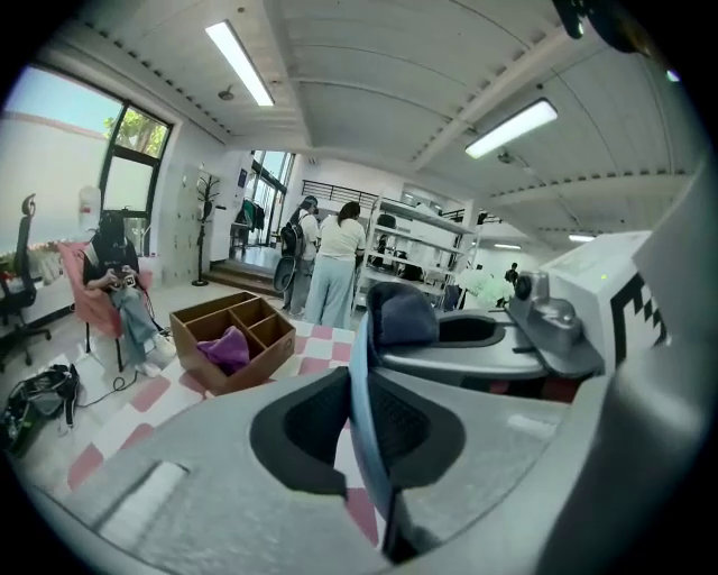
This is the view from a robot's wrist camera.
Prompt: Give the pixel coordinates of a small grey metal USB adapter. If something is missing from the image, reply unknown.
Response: unknown

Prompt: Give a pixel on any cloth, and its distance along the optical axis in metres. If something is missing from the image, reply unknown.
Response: [402, 316], 0.11 meters

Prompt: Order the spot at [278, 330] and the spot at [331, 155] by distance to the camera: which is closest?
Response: The spot at [278, 330].

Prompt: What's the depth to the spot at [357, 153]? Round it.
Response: About 2.63 meters.

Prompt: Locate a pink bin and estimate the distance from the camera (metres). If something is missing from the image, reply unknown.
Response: unknown

